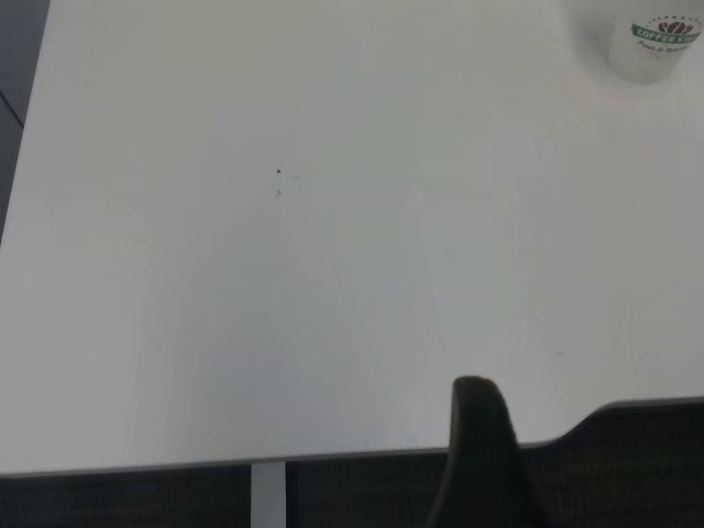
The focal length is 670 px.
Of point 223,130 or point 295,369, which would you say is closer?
point 295,369

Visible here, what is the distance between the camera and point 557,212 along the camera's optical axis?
55.6 centimetres

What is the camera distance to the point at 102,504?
1.32 metres

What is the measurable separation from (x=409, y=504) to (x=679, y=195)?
35.87 inches

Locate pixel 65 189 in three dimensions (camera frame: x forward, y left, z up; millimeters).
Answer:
(573, 248, 69)

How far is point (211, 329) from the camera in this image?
516 mm

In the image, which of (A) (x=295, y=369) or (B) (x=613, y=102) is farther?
(B) (x=613, y=102)

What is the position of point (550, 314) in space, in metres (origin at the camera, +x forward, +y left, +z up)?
(0.518, -0.146, -0.032)

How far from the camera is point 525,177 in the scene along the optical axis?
1.874 feet

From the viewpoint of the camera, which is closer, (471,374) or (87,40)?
(471,374)

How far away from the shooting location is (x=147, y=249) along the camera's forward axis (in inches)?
21.55

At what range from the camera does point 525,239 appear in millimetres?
546

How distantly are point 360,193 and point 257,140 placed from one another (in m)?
0.10

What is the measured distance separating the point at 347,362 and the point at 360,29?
0.33 meters

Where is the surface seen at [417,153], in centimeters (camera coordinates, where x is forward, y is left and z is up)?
(58.3, -5.0, 10.3)

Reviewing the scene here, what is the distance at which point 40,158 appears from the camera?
58.7 centimetres

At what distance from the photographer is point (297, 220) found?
1.826ft

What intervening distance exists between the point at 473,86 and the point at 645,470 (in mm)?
1006

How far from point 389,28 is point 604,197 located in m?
0.26

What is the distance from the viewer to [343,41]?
2.097ft

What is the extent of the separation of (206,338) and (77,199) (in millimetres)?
172
